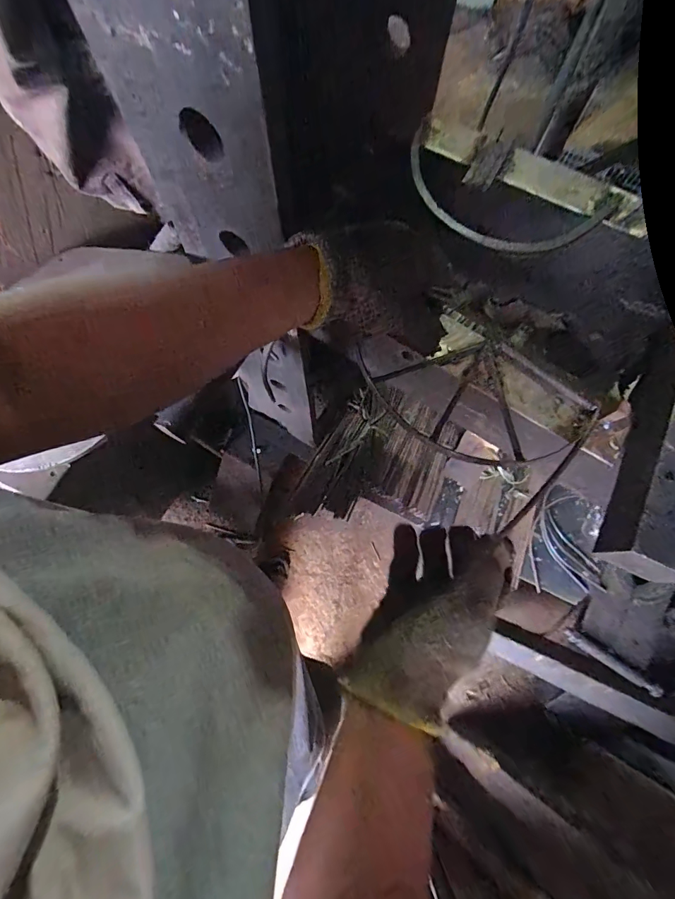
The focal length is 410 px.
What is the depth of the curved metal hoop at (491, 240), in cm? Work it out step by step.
Endpoints: (411, 144), (602, 223)
True size: about 21.1 cm
Size in the image = sqrt((602 - 411)^2 + (223 - 144)^2) = 207 px
Depth = focal length * true size / size in the image = 410 * 21.1 / 207 = 41.8 cm
